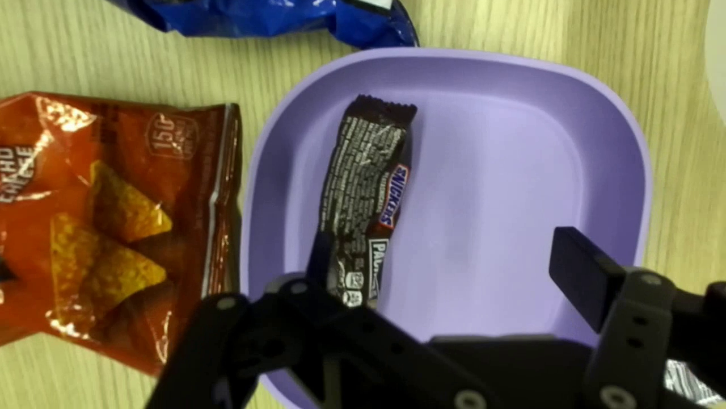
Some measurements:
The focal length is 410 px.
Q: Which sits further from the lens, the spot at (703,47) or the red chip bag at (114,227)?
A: the spot at (703,47)
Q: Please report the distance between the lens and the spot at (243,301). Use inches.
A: 4.2 inches
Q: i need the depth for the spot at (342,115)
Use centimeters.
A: 19.7 centimeters
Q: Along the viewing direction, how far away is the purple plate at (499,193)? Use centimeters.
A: 21.3 centimeters
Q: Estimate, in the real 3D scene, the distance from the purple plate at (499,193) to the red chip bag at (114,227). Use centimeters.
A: 17.6 centimeters
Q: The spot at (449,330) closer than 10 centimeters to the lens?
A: no
